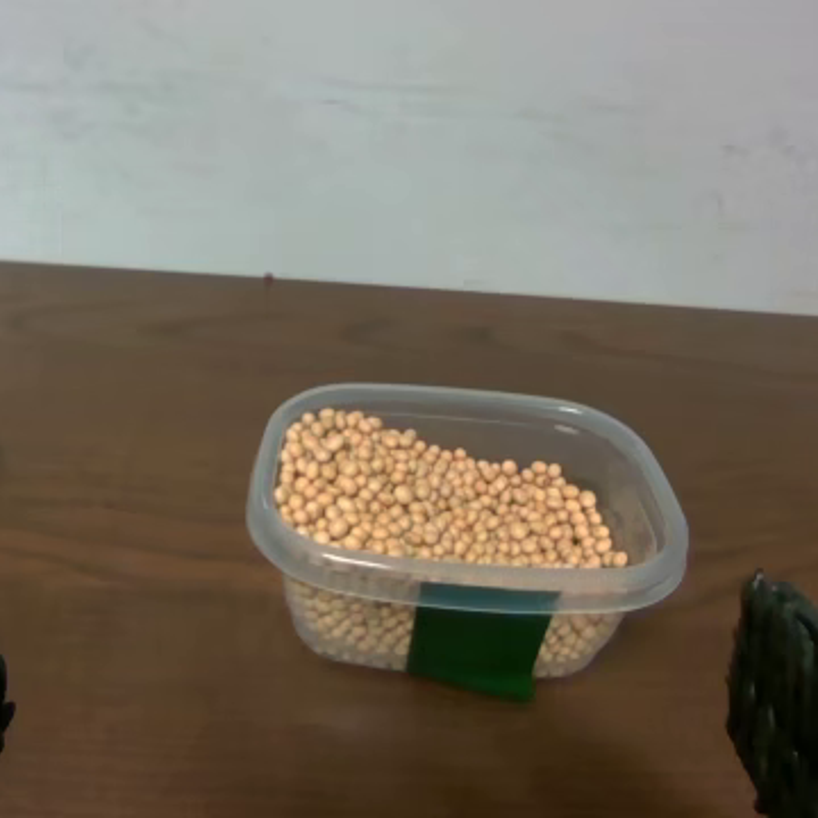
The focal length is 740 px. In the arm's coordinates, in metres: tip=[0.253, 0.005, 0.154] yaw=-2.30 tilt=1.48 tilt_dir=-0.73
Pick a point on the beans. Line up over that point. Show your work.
Beans: at (446, 505)
Going straight down, the gripper lands: below the image
Gap right in the image ~ 0.042 m
Gap up in the image ~ 0.166 m
Image right, in the arm's axes = (cos(yaw), sin(yaw)) = (cos(-2.30), sin(-2.30)) = (-0.666, -0.746)
Image up, in the arm's axes = (-sin(yaw), cos(yaw)) = (0.746, -0.666)
Move = gap right * image right + gap up * image up = 0.042 * (-0.666, -0.746) + 0.166 * (0.746, -0.666) = (0.096, -0.142) m
Goal = tip + move = (0.253, 0.005) + (0.096, -0.142) = (0.349, -0.137) m
Length of the move = sqrt(0.096**2 + (-0.142)**2) = 0.171 m
Lined up already (within 0.02 m)? 0.171 >= 0.02, so no
